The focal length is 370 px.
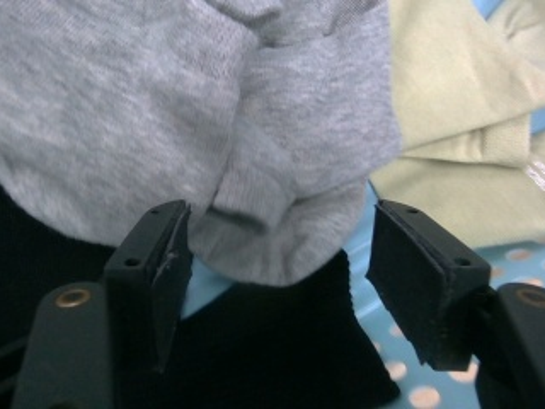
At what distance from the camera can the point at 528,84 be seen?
153 mm

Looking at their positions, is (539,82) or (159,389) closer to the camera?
(159,389)

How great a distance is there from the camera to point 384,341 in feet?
0.467

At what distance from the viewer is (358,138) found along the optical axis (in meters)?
0.133

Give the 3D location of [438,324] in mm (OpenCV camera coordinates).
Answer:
(33, 24, 76)

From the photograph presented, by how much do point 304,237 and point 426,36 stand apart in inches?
3.81

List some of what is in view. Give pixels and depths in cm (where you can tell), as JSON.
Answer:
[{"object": "grey cloth", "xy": [285, 212]}, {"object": "black cloth", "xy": [4, 256], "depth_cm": 11.1}]

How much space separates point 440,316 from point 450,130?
0.103 metres

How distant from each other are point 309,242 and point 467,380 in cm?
6.3

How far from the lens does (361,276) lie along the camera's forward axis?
163mm

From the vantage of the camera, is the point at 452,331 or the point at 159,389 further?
the point at 159,389

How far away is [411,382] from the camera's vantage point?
0.120 meters

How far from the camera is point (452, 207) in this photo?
0.162 metres

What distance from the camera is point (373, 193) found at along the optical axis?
0.534 ft

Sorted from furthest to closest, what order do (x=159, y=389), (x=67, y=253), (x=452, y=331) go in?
(x=159, y=389), (x=67, y=253), (x=452, y=331)

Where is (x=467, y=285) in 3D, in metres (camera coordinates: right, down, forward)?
(0.037, 0.016, 0.073)

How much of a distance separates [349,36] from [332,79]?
0.018 metres

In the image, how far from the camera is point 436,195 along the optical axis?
0.535 feet
